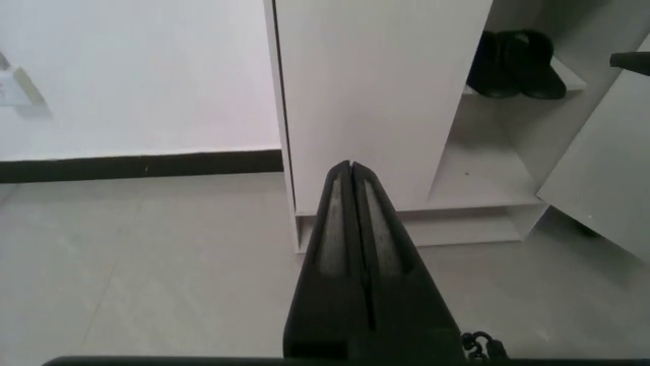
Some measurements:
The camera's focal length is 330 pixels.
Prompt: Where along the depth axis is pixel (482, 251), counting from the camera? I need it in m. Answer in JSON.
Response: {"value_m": 0.608}

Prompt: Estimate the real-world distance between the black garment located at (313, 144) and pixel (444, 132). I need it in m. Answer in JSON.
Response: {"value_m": null}

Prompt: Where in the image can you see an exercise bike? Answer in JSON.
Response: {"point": null}

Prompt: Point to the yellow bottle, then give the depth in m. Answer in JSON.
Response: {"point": null, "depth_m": null}

